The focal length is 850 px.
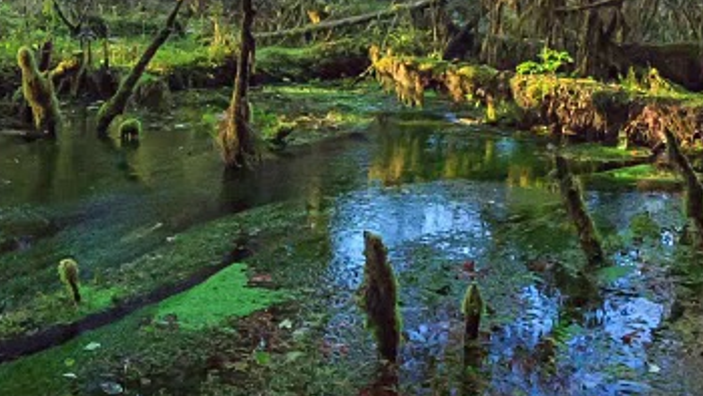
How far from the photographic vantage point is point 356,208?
26.8 ft

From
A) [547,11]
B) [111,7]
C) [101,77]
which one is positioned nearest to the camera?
[547,11]

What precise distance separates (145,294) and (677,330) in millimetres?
3292

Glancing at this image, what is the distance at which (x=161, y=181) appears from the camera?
910 cm

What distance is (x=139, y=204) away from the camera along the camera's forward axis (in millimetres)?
8146

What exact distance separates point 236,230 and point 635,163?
491 centimetres

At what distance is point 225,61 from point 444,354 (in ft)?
40.8

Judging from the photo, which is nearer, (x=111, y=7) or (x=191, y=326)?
(x=191, y=326)

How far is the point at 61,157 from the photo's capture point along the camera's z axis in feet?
33.3

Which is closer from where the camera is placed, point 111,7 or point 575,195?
point 575,195

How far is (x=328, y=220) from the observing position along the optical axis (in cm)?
772

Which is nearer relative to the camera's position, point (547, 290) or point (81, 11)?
point (547, 290)

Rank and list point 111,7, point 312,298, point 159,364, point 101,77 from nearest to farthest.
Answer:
point 159,364 → point 312,298 → point 101,77 → point 111,7

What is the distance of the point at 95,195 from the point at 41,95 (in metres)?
3.60

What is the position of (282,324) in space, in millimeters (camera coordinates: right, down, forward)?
(-428, 767, 5236)

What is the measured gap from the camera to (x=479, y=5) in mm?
14057

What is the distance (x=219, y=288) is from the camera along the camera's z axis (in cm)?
590

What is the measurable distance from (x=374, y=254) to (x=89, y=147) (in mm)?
7297

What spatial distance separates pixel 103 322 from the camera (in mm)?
5222

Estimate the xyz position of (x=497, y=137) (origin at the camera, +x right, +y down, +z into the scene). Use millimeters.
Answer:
(1978, -843, 12119)

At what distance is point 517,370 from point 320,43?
1314 centimetres

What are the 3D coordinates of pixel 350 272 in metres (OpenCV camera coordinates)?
(-0.02, 0.53, 6.23)

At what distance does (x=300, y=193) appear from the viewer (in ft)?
28.5
